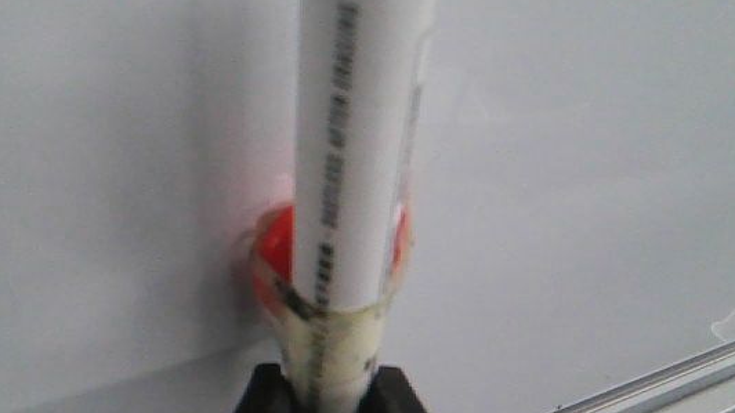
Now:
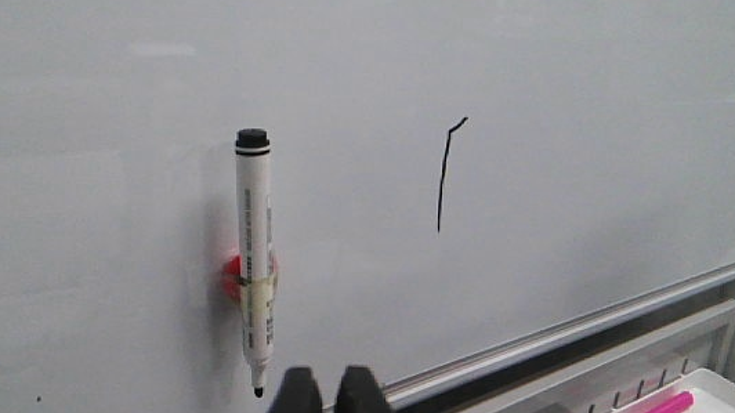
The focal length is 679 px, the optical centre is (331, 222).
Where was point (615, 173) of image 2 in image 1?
out of view
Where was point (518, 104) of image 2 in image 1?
out of view
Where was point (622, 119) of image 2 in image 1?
out of view
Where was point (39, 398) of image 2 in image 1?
out of view
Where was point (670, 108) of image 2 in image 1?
out of view
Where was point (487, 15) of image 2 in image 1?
out of view
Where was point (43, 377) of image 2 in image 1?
out of view
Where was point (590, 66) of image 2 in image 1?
out of view
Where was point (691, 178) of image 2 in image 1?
out of view
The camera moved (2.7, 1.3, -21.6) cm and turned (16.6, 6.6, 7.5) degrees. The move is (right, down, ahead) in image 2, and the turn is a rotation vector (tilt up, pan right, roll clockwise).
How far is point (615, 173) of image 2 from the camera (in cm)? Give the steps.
Match in image 1: out of view, so can't triangulate
Depth by eye: about 49.6 cm
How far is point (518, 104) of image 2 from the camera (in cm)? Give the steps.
Match in image 1: out of view, so can't triangulate
Depth by eye: about 41.1 cm
